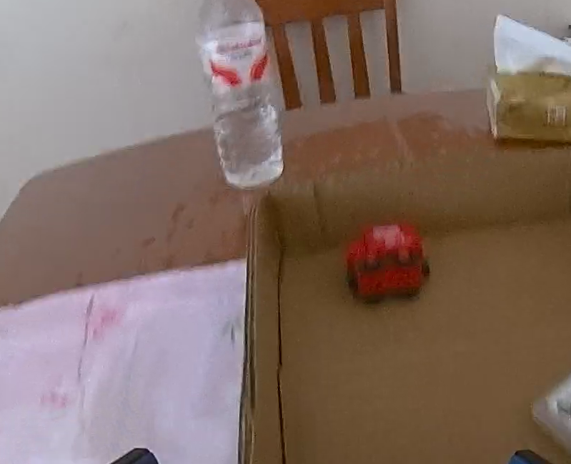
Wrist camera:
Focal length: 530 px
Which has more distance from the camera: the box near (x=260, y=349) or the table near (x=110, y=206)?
The table
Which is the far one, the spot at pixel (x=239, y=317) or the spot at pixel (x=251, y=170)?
The spot at pixel (x=251, y=170)
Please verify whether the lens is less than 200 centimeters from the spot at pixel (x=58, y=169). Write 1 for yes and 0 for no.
1
